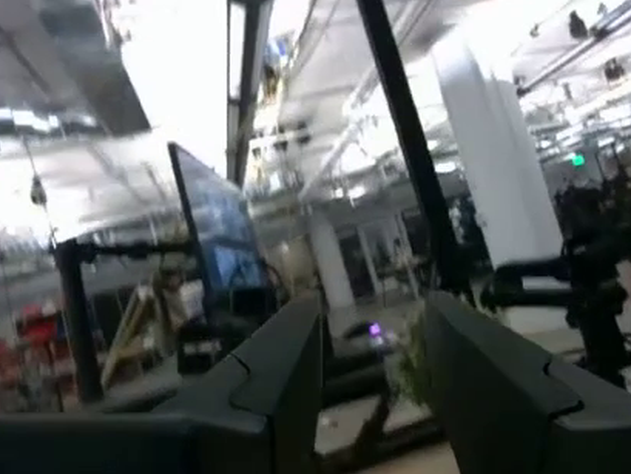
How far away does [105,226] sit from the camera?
14.396 feet

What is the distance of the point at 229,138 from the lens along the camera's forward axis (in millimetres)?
4516

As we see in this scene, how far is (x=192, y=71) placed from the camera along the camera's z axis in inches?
145.87

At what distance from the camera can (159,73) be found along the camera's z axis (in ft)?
11.953

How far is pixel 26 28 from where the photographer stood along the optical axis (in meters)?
3.079

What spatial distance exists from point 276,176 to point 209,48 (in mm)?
1476

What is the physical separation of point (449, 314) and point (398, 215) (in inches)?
181.87

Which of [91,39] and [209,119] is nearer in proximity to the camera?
[91,39]

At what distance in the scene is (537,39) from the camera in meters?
4.062

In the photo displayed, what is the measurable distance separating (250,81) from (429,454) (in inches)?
145.82

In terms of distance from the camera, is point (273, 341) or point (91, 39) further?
point (91, 39)

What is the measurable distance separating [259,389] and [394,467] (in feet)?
1.770

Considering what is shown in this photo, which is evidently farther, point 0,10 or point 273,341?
point 0,10

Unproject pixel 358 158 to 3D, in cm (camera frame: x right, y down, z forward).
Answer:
(40.6, -73.9, 466.8)

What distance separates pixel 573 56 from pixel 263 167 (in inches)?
116.22

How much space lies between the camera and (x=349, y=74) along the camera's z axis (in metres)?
4.214

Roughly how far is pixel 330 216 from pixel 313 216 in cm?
16.0

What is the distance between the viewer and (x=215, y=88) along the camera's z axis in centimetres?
390.7

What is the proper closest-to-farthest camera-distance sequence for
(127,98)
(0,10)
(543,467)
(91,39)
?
(543,467)
(0,10)
(91,39)
(127,98)

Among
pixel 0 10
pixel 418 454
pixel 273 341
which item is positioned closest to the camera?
pixel 273 341

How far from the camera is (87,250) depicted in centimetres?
113.9

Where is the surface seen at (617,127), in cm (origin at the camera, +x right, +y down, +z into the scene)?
(279.8, -101.4, 448.9)

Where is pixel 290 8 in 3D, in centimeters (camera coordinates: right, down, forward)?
(-16.9, -156.7, 338.7)
